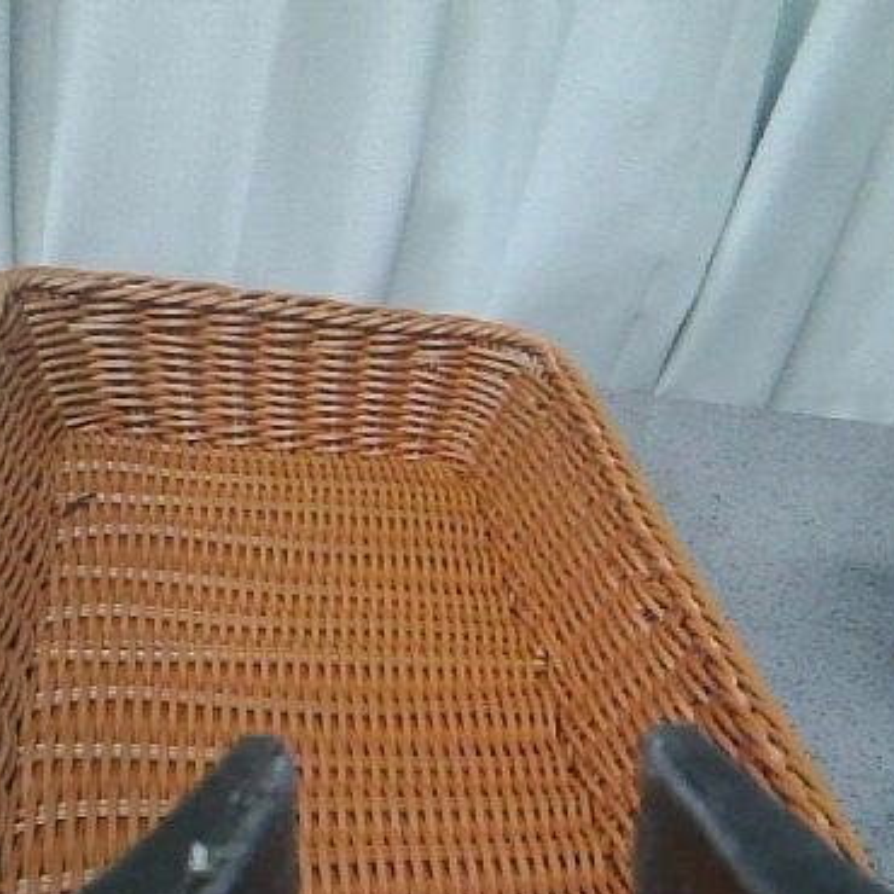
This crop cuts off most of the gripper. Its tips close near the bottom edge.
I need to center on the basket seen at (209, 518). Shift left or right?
left
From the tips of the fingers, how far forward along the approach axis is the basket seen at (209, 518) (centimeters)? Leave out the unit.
32.4
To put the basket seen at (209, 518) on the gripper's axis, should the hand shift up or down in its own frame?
down
